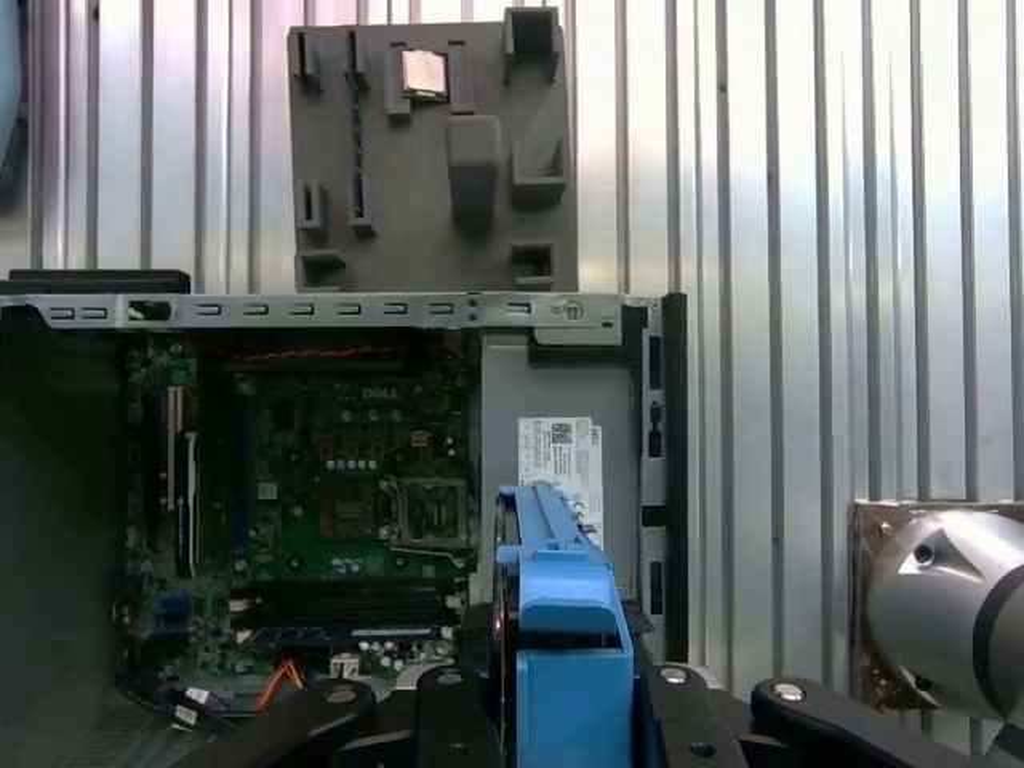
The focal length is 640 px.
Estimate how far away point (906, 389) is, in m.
0.497
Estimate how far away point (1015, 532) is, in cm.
44.8
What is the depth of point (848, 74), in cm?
50.1
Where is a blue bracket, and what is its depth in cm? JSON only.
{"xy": [573, 695], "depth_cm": 11.5}
